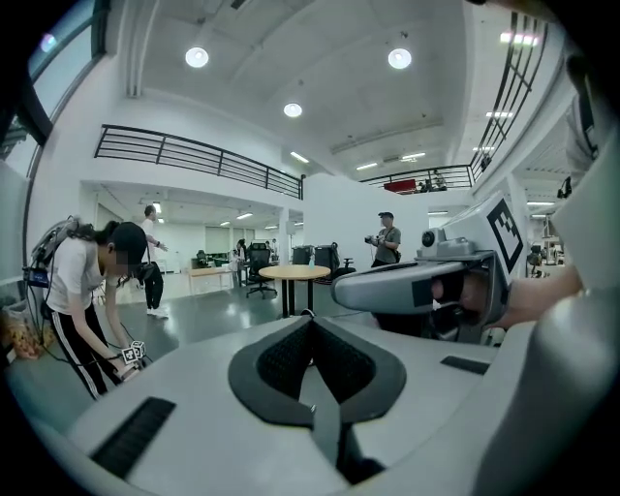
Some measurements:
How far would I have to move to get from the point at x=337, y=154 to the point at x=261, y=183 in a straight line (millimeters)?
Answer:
4259
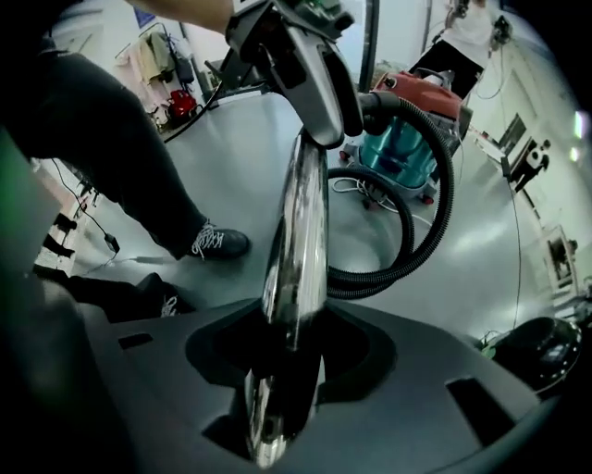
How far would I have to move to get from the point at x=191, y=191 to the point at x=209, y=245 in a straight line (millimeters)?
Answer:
445
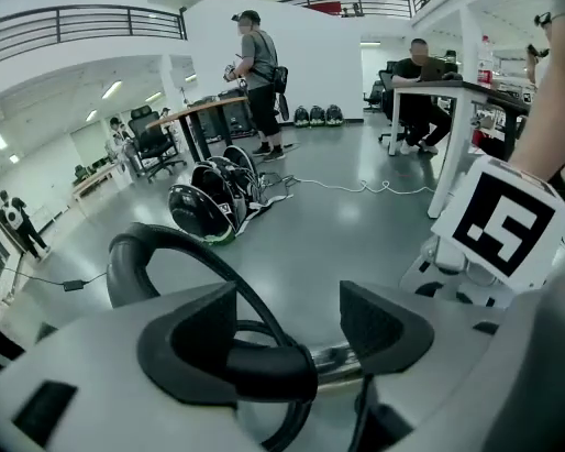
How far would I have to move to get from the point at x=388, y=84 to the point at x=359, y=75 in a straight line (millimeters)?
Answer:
1785
